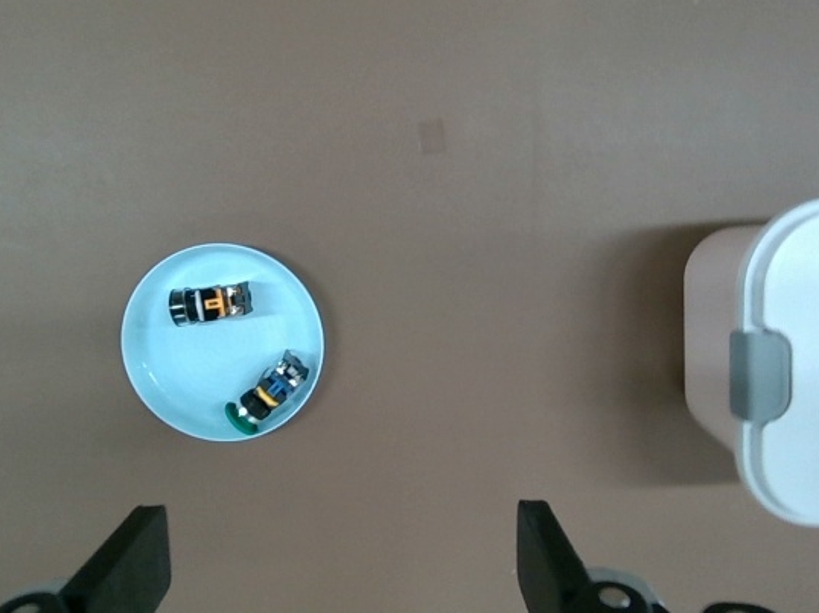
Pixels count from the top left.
Looking at this frame, should the TCP go left to align with the plate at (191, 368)? (Y/N)
=> Y
Looking down from my wrist, is the grey latch off to my left? (Y/N)
=> N
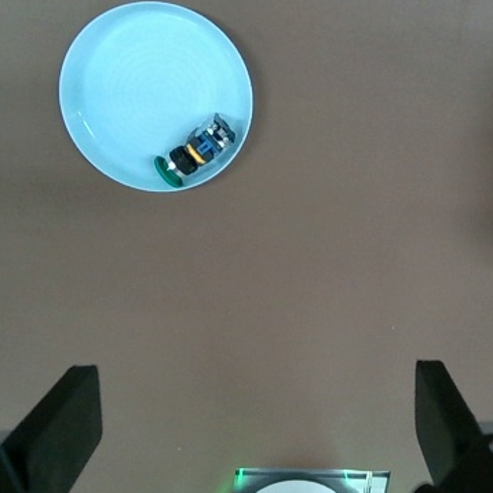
Looking at this frame, should the TCP go left to align with the light blue plate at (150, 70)? (Y/N)
=> Y
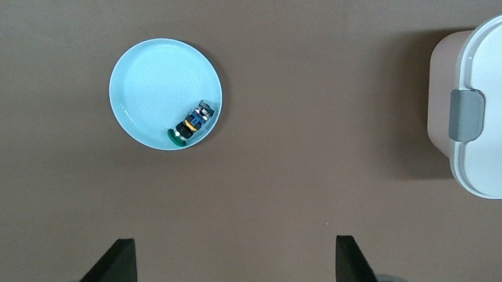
Looking at this frame, should the TCP go left to align with the light blue plate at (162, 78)? (Y/N)
=> Y
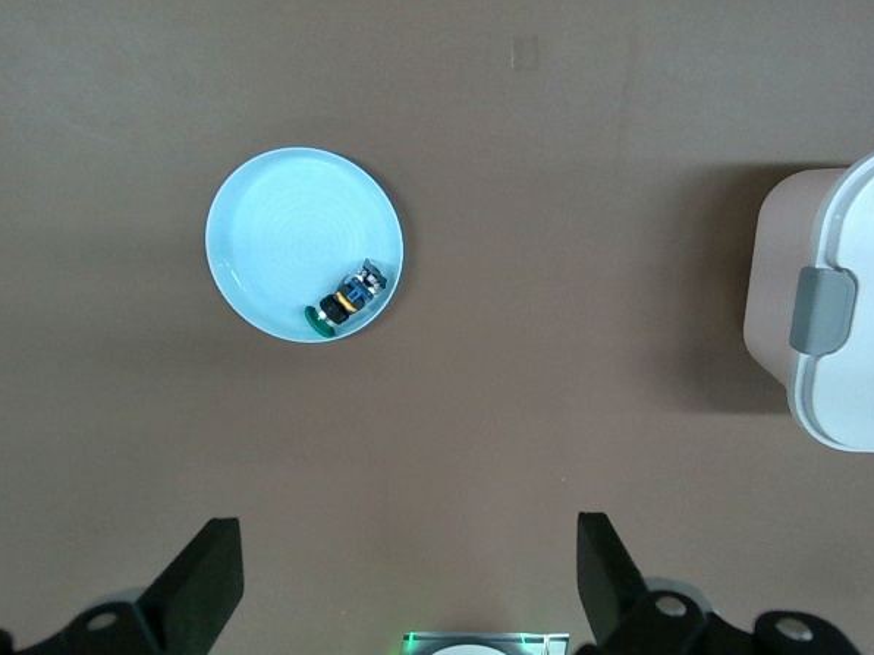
Looking at this frame, should the TCP go left to align with the light blue plate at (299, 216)? (Y/N)
=> Y
